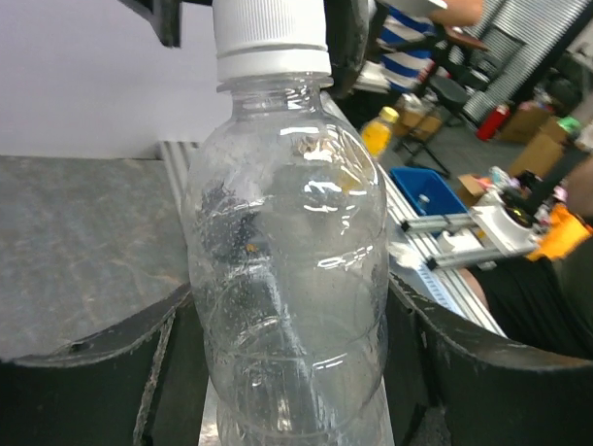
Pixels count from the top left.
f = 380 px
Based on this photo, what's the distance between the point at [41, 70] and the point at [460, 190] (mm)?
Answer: 2529
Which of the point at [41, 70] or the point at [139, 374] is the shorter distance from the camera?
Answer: point at [139, 374]
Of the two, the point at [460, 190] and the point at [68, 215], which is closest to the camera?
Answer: point at [68, 215]
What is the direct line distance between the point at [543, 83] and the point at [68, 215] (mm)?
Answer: 4935
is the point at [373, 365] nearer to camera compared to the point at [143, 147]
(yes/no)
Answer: yes
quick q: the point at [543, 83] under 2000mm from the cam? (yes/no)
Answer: no
